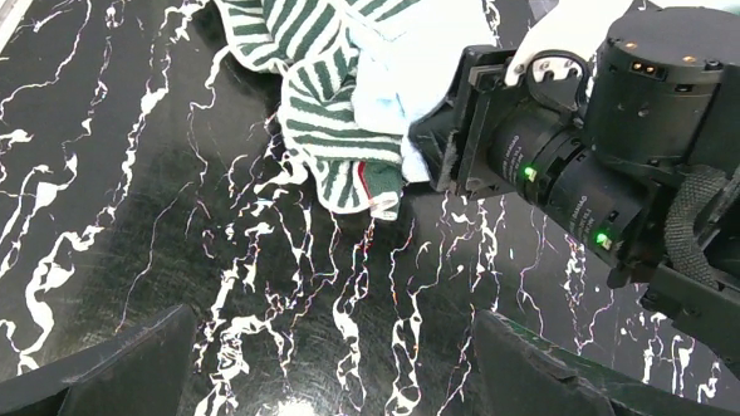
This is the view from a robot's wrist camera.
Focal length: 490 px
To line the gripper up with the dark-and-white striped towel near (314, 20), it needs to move 0.8 in to the left.
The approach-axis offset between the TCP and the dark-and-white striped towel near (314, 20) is 12.6 in.
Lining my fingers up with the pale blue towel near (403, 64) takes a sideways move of 1.9 in to the right.
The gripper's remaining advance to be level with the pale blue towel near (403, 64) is 10.7 in.
